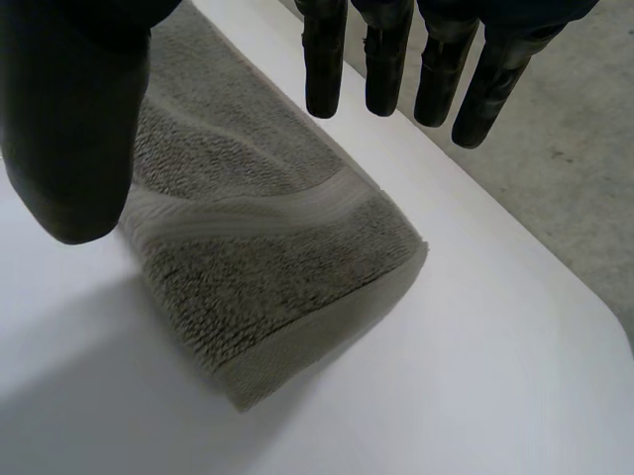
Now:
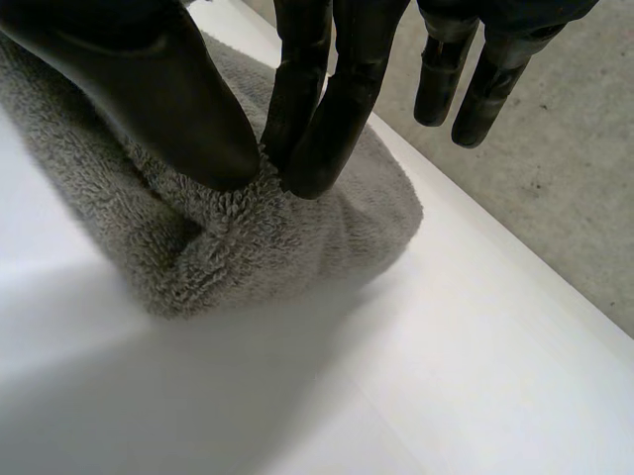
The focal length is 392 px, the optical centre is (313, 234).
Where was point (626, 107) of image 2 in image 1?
out of view
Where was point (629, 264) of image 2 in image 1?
[516, 152]
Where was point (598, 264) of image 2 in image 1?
[492, 154]
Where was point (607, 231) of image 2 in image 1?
[500, 121]
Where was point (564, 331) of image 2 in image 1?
[445, 209]
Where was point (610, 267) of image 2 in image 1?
[501, 156]
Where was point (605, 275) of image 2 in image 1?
[497, 164]
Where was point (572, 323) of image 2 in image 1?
[456, 204]
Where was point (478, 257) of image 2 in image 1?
[371, 146]
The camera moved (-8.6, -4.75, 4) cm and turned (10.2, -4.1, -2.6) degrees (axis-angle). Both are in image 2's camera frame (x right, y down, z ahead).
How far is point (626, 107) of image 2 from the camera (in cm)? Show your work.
Same point in image 1: out of view, so can't triangulate
Depth ≈ 52.2 cm
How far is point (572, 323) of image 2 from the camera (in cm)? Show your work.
Same point in image 1: (456, 204)
Lens distortion: small
With the camera's turn undone = (456, 204) rotated by (-10.2, 4.1, 2.6) degrees = (489, 282)
Parallax in x = 489 − 572 = -83 px
Pixels from centre = 489 − 313 = 176 px
Depth = (focal length × move right − pixels from centre × move ahead) / parallax = (392 × (-8.6) − 176 × 4) / (-83) = (-3371.2 − 704) / (-83) = -4075.2 / (-83) = 49.1 cm
